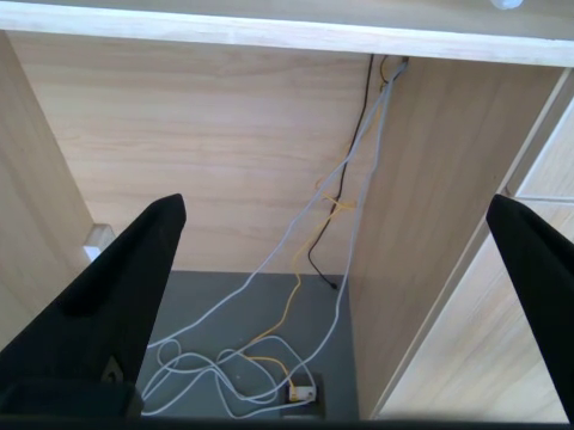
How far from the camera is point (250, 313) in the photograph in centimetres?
131.6

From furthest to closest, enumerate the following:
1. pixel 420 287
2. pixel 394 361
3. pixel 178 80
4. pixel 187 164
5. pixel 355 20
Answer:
pixel 187 164
pixel 178 80
pixel 394 361
pixel 420 287
pixel 355 20

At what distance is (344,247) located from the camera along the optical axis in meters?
1.291

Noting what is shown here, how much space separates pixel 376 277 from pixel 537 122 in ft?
2.172

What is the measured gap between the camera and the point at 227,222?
124.6 centimetres

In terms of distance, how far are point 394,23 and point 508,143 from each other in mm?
281

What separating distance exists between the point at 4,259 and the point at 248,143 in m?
0.594

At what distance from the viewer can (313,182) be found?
1112mm

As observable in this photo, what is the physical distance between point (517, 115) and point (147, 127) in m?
0.850

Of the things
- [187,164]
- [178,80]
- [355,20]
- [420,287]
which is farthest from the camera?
[187,164]

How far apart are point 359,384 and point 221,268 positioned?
23.32 inches

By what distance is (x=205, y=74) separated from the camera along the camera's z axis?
0.917 meters

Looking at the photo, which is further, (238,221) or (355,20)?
(238,221)

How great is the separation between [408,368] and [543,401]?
280 mm

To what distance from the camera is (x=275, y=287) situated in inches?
54.11

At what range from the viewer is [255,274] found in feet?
4.636

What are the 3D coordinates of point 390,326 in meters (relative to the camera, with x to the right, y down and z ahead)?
(0.224, 0.241, 0.846)

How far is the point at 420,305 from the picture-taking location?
665mm

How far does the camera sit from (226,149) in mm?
1055

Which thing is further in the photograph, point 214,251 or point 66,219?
point 214,251

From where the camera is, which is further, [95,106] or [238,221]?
[238,221]

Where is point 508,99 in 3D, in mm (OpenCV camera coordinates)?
(244, -126, 432)

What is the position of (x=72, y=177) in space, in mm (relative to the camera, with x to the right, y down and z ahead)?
(-578, -101, 1139)
